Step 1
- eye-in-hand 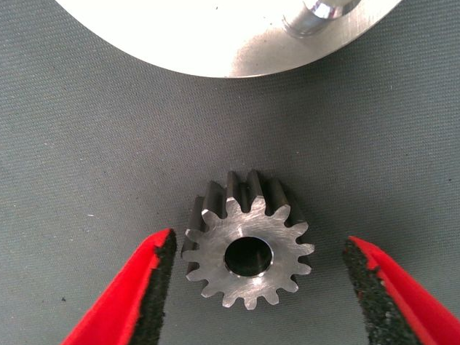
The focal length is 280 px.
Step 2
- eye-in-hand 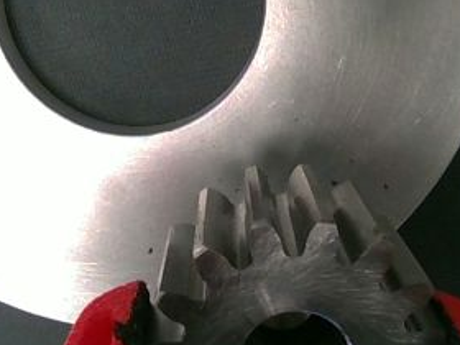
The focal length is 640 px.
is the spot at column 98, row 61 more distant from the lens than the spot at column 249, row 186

yes

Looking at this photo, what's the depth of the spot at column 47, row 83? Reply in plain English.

The depth is 0.124 m.

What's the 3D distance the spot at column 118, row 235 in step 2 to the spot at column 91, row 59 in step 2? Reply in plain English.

I'd say 0.035 m.

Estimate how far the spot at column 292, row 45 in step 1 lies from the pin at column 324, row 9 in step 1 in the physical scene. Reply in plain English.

~0.024 m

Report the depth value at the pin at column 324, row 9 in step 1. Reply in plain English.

Maybe 0.060 m.

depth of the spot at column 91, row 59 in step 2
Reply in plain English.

I'd estimate 0.123 m.

